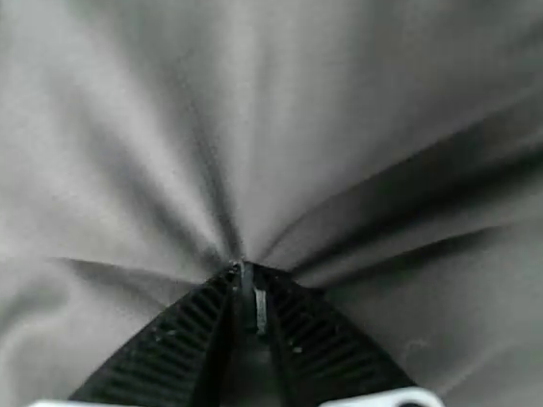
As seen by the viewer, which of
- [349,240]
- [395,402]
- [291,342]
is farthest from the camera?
[349,240]

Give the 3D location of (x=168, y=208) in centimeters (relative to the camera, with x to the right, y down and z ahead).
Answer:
(-3.3, 0.2, 14.2)

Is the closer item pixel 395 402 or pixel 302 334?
pixel 395 402

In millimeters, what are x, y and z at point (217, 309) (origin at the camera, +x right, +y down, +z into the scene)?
(-16, 30, 126)

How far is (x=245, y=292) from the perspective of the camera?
0.143 meters

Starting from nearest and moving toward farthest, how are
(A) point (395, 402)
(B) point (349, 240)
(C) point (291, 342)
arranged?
1. (A) point (395, 402)
2. (C) point (291, 342)
3. (B) point (349, 240)

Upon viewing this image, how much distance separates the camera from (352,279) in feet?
0.492

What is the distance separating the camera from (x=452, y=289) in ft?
0.479

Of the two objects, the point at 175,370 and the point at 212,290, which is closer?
the point at 175,370

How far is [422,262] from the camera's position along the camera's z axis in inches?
5.68

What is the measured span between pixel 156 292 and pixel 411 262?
9.0cm

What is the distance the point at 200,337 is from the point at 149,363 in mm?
15

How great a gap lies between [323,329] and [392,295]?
0.044 metres

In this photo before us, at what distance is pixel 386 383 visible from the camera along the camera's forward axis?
98 mm

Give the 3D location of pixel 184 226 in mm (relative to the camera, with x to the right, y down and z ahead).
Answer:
(-29, 8, 144)

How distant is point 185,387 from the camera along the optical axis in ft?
0.322

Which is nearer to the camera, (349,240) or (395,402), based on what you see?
(395,402)

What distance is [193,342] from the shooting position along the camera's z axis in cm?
11.2

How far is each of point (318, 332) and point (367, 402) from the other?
0.028 m

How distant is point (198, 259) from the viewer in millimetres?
149

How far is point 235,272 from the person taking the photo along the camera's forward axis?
0.143 meters

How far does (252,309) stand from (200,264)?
0.024 m
